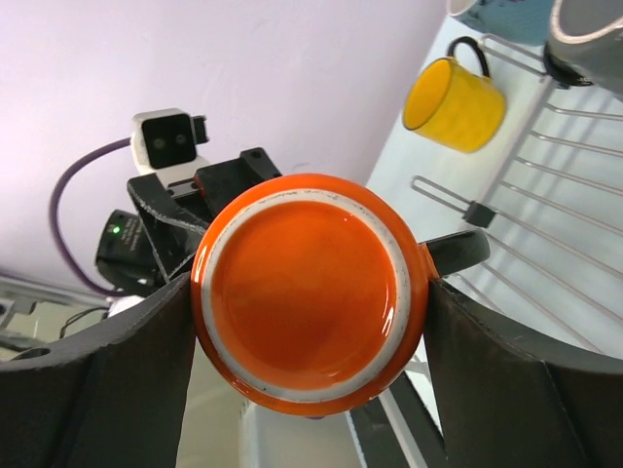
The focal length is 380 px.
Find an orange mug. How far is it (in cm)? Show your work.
Position in the image: (310, 278)
Endpoints: (196, 252), (420, 336)
Size in the image = √((420 − 196)² + (336 − 252)²) = 239 px
Physical size ≈ 7.7 cm
Distance from the camera = focal length × physical size ÷ size in the image = 380 × 7.7 ÷ 239 = 12.2 cm
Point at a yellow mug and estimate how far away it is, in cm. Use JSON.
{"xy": [455, 106], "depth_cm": 41.0}
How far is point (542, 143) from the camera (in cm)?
37.0
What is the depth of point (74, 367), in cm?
6.8
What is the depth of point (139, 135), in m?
0.292
